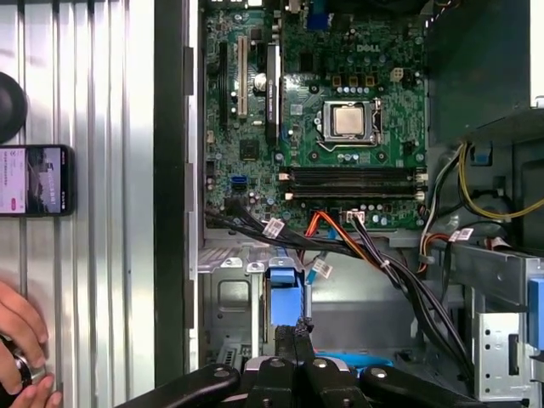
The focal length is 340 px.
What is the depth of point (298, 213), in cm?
36.8
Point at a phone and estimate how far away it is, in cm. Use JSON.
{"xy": [36, 172], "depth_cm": 36.9}
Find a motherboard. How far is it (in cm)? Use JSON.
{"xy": [316, 99], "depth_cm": 37.2}
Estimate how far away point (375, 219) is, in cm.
36.5
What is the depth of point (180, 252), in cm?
21.2
